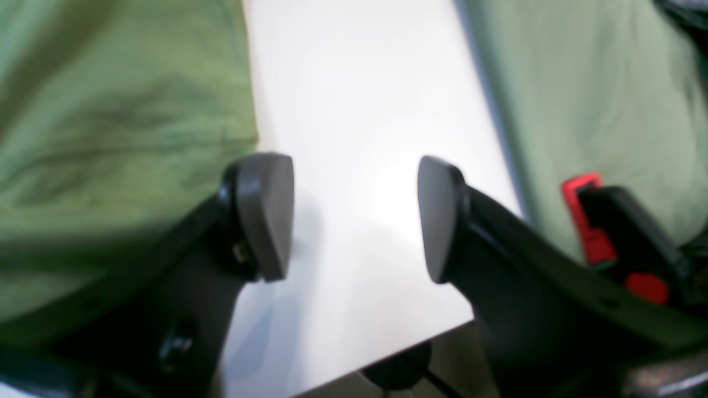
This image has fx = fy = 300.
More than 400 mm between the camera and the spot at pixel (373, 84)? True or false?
false
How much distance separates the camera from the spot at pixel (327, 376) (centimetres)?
14.9 cm
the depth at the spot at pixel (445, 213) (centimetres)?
8.5 cm
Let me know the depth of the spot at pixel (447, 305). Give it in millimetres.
171 mm
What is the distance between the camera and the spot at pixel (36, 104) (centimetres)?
13.1 cm
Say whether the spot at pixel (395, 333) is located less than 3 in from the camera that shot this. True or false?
false
